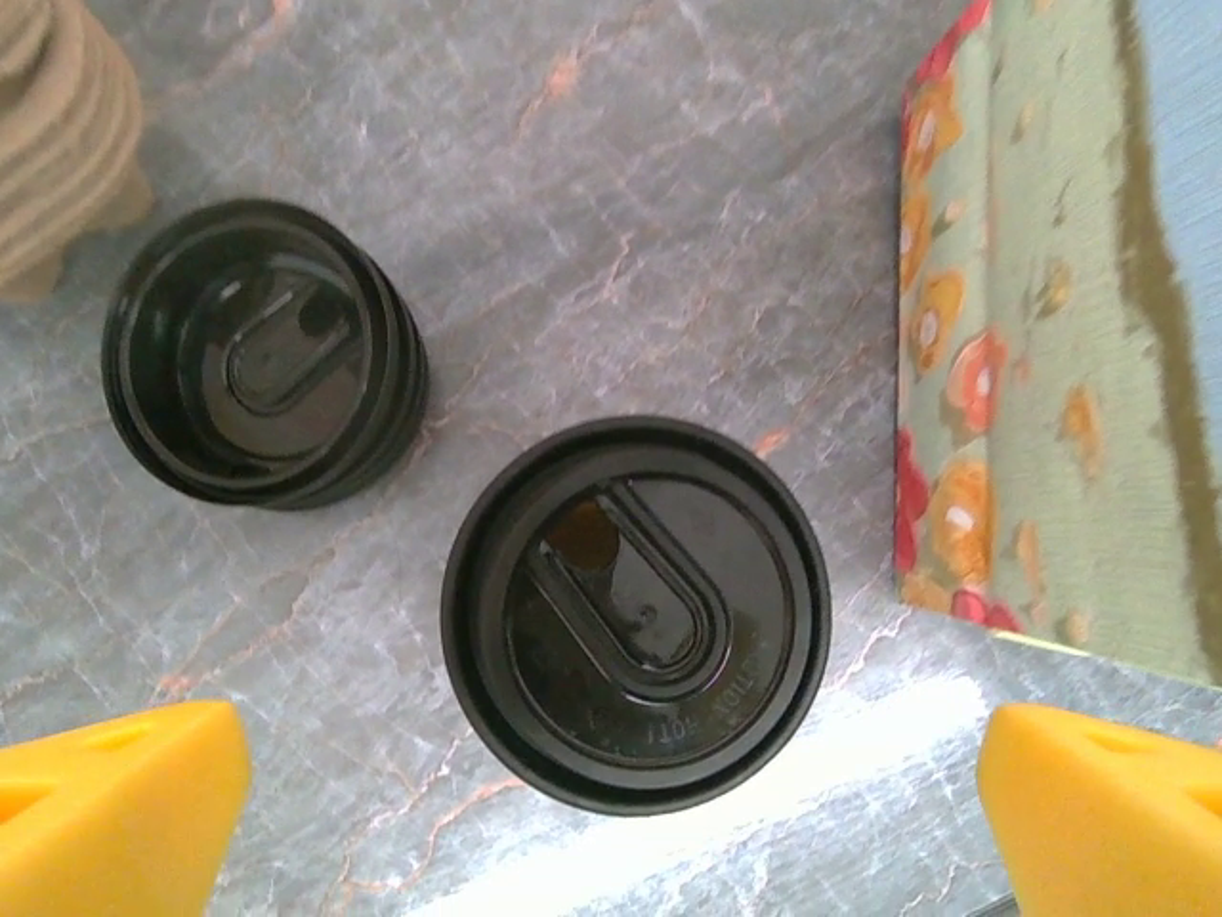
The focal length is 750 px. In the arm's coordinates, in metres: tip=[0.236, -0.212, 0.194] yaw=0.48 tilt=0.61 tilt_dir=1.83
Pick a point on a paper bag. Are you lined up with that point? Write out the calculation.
Paper bag: pixel (1041, 325)
Going straight down, the gripper lands at: (569, 672)
Error right in the picture ≈ 0.125 m
Error up in the picture ≈ 0.082 m
Picture right, in the arm's axes = (cos(yaw), sin(yaw)) = (cos(0.48), sin(0.48)) = (0.887, 0.462)
Picture up, in the arm's axes = (-sin(yaw), cos(yaw)) = (-0.462, 0.887)
Move = error right · picture right + error up · picture up = 0.125 · (0.887, 0.462) + 0.082 · (-0.462, 0.887) = (0.073, 0.130) m
Goal = tip + move = (0.236, -0.212) + (0.073, 0.130) = (0.309, -0.082) m
Distance to move = √(0.073² + 0.130²) = 0.149 m
Lined up (within 0.02 m)? 0.149 ≥ 0.02, so no
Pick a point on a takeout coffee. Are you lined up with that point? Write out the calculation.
Takeout coffee: pixel (636, 616)
Going straight down, the gripper lands at: (569, 672)
Error right in the picture ≈ 0.015 m
Error up in the picture ≈ 0.011 m
Picture right, in the arm's axes = (cos(yaw), sin(yaw)) = (cos(0.48), sin(0.48)) = (0.887, 0.462)
Picture up, in the arm's axes = (-sin(yaw), cos(yaw)) = (-0.462, 0.887)
Move = error right · picture right + error up · picture up = 0.015 · (0.887, 0.462) + 0.011 · (-0.462, 0.887) = (0.008, 0.017) m
Goal = tip + move = (0.236, -0.212) + (0.008, 0.017) = (0.244, -0.195) m
Distance to move = √(0.008² + 0.017²) = 0.019 m
Lined up (within 0.02 m)? 0.019 < 0.02, so yes
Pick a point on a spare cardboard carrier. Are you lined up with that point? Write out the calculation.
Spare cardboard carrier: pixel (58, 134)
Going straight down, the gripper lands at: (569, 672)
Error right in the picture ≈ -0.133 m
Error up in the picture ≈ 0.138 m
Picture right, in the arm's axes = (cos(yaw), sin(yaw)) = (cos(0.48), sin(0.48)) = (0.887, 0.462)
Picture up, in the arm's axes = (-sin(yaw), cos(yaw)) = (-0.462, 0.887)
Move = error right · picture right + error up · picture up = -0.133 · (0.887, 0.462) + 0.138 · (-0.462, 0.887) = (-0.182, 0.061) m
Goal = tip + move = (0.236, -0.212) + (-0.182, 0.061) = (0.054, -0.151) m
Distance to move = √((-0.182)² + 0.061²) = 0.192 m
Lined up (within 0.02 m)? 0.192 ≥ 0.02, so no
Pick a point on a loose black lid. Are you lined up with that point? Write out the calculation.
Loose black lid: pixel (264, 354)
Going straight down, the gripper lands at: (569, 672)
Error right in the picture ≈ -0.088 m
Error up in the picture ≈ 0.089 m
Picture right, in the arm's axes = (cos(yaw), sin(yaw)) = (cos(0.48), sin(0.48)) = (0.887, 0.462)
Picture up, in the arm's axes = (-sin(yaw), cos(yaw)) = (-0.462, 0.887)
Move = error right · picture right + error up · picture up = -0.088 · (0.887, 0.462) + 0.089 · (-0.462, 0.887) = (-0.119, 0.038) m
Goal = tip + move = (0.236, -0.212) + (-0.119, 0.038) = (0.117, -0.174) m
Distance to move = √((-0.119)² + 0.038²) = 0.125 m
Lined up (within 0.02 m)? 0.125 ≥ 0.02, so no
